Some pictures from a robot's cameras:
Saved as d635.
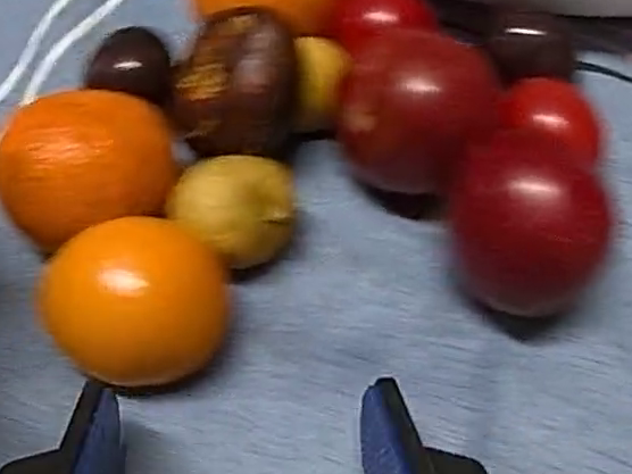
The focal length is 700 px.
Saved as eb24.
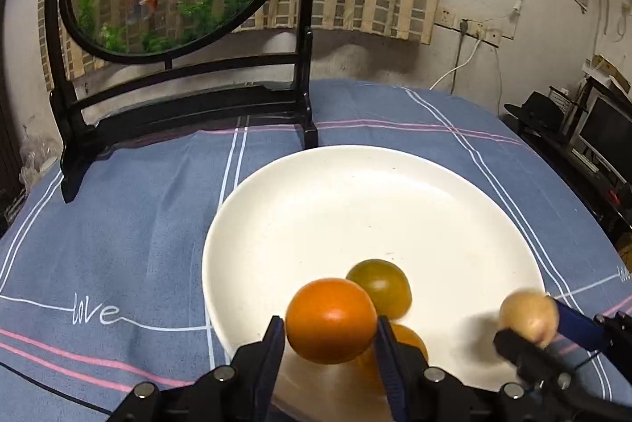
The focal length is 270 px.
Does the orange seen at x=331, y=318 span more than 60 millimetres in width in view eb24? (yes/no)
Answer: No.
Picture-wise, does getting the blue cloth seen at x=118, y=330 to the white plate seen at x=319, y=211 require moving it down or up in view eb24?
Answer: Up.
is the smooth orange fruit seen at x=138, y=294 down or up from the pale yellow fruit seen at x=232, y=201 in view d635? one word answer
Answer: Down.
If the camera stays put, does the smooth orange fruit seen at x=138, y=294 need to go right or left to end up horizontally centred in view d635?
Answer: Right.
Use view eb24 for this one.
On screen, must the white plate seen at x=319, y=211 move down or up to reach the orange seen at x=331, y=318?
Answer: Down.
